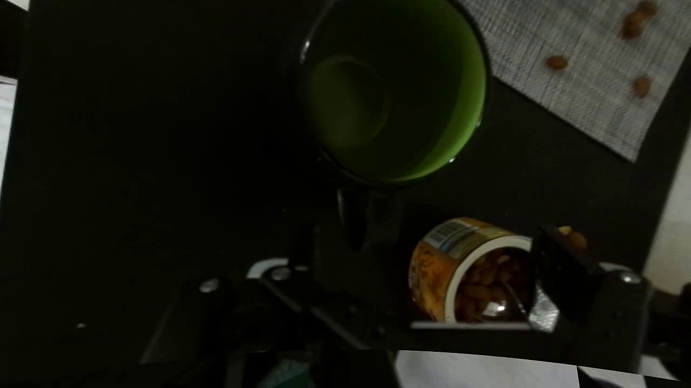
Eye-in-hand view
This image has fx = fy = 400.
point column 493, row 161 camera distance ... 0.314 m.
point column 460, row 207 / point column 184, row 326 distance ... 0.256 m.
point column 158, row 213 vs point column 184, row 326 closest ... Point column 184, row 326.
